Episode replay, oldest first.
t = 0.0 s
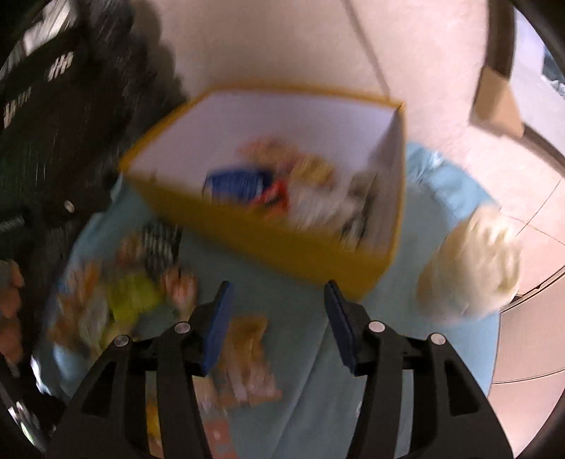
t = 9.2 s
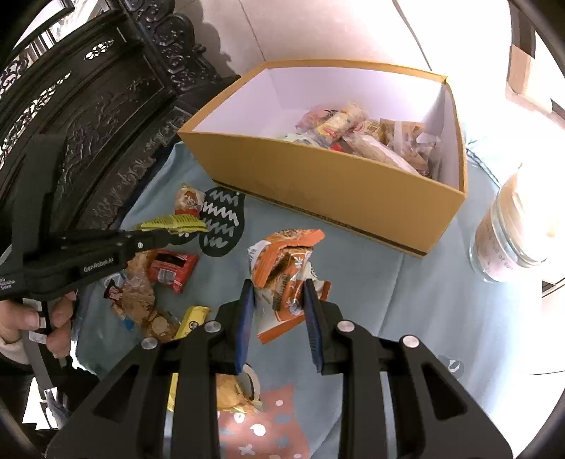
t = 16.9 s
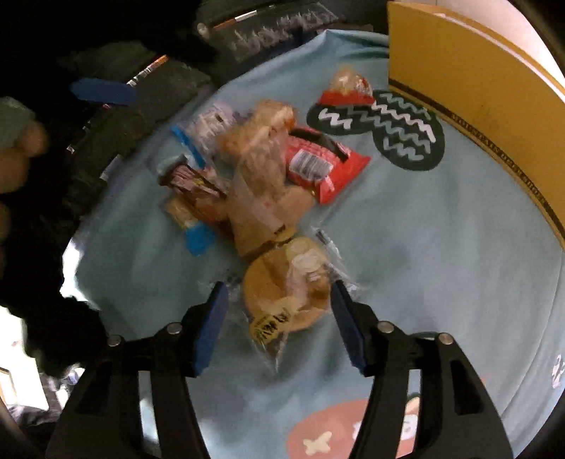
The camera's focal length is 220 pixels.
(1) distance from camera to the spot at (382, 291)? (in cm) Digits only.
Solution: 12.7
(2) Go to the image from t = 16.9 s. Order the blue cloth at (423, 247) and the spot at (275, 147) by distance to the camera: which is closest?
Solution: blue cloth at (423, 247)
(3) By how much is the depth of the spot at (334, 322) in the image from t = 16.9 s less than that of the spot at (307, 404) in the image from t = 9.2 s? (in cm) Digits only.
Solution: 3.5
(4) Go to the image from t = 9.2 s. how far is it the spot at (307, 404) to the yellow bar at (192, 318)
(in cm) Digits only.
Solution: 15.5
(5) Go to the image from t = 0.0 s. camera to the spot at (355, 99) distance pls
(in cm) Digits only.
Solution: 23.9
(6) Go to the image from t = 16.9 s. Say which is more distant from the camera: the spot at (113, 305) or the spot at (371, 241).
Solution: spot at (113, 305)
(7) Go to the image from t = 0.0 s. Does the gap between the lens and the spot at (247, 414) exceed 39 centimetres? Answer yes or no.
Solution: no
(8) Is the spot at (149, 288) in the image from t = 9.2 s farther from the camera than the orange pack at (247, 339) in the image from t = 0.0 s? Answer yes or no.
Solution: yes
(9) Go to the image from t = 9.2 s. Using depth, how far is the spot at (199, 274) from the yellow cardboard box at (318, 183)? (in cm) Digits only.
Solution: 19.1
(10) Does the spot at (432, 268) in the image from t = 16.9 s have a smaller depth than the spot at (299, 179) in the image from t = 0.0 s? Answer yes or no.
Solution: yes
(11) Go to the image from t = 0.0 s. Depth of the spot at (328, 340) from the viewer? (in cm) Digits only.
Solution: 20.0
